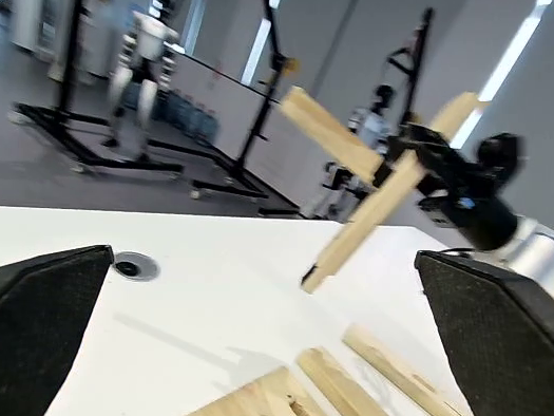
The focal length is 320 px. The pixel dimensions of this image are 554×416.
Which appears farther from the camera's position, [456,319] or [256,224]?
[256,224]

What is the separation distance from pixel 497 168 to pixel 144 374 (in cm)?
36.9

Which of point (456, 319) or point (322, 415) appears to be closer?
point (456, 319)

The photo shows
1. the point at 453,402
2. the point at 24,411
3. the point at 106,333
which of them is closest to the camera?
the point at 24,411

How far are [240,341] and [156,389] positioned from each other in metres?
0.11

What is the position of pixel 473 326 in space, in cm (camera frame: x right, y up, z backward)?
(4.3, -2.6, -6.9)

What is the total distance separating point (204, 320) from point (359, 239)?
0.657ft

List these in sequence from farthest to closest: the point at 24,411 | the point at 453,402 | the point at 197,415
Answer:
the point at 453,402
the point at 197,415
the point at 24,411

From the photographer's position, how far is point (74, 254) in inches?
3.09

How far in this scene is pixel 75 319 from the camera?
7.6 cm

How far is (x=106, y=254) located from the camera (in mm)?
90

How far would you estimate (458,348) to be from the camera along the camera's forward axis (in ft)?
0.24

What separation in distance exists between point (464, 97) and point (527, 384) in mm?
313

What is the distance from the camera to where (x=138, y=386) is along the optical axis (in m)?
0.26

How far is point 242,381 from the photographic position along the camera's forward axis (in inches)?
12.08

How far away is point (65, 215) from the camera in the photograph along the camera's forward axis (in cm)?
42.6

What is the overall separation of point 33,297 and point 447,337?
9.3cm

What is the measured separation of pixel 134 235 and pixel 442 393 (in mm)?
457

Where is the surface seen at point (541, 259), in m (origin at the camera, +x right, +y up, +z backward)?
(0.235, -0.046, -0.286)

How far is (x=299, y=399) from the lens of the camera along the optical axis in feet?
0.94

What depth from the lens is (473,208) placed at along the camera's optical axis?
28.5cm

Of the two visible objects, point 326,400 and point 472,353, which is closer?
point 472,353

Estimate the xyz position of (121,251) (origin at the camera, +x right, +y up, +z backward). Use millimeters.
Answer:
(-200, -57, -408)
